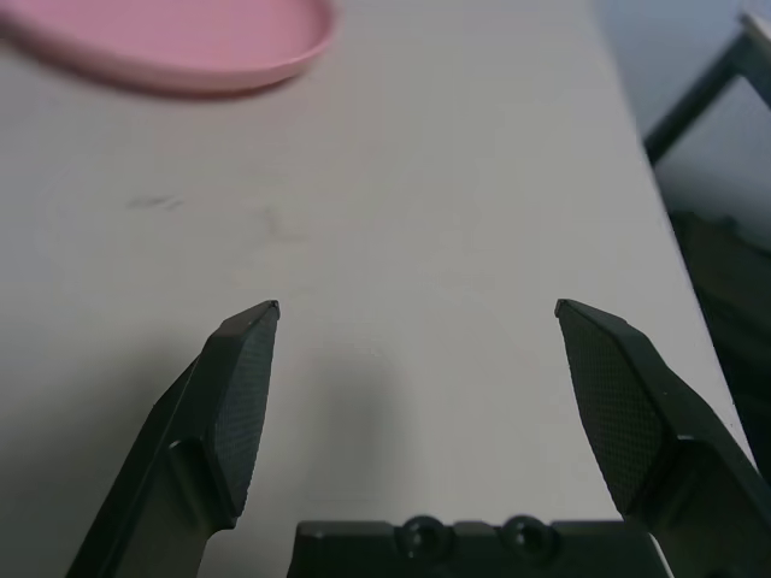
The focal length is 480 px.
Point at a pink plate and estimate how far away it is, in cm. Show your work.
Position in the image: (169, 42)
Edge pixels: (28, 47), (324, 47)
Size in the image = 324 - 28 = 296 px
True size ~ 15.0 cm
Depth = focal length * true size / size in the image = 480 * 15.0 / 296 = 24.3 cm
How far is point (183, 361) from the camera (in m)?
0.159
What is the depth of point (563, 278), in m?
0.255
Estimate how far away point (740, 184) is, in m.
1.085
